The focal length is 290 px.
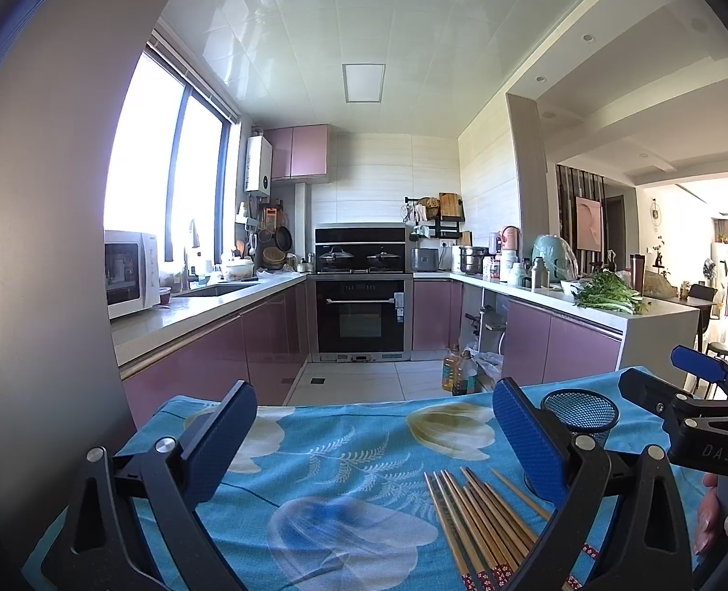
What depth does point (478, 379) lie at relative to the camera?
1.796 m

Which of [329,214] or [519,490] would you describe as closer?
[519,490]

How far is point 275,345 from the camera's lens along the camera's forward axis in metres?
1.597

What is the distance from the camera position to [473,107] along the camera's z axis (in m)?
2.074

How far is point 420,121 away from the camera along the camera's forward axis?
8.218 ft

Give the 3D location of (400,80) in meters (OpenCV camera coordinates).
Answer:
(0.256, -1.603, 1.752)

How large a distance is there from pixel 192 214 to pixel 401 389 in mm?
1974

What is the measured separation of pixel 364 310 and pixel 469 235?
131.0 cm

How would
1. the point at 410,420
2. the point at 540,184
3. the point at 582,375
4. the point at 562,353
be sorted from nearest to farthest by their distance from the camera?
the point at 410,420, the point at 582,375, the point at 562,353, the point at 540,184

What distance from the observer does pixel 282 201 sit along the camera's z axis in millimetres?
2863

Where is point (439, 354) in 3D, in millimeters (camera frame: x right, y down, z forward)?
(679, 533, 2570)

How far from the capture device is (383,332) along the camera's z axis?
2.543 metres

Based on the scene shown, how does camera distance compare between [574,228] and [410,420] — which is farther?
[574,228]

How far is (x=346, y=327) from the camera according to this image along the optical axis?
8.317 ft

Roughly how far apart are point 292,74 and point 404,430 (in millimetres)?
2241

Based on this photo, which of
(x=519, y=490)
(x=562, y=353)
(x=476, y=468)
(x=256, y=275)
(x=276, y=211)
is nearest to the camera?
(x=519, y=490)

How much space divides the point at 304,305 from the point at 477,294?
1.396 metres

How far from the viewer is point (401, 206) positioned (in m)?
2.928

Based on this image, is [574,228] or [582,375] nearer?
[582,375]

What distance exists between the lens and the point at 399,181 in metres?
2.899

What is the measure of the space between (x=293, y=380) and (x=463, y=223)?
2260 mm

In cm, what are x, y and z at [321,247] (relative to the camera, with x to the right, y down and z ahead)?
(-41.1, -46.5, 281.7)

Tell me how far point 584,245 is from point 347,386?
3389mm
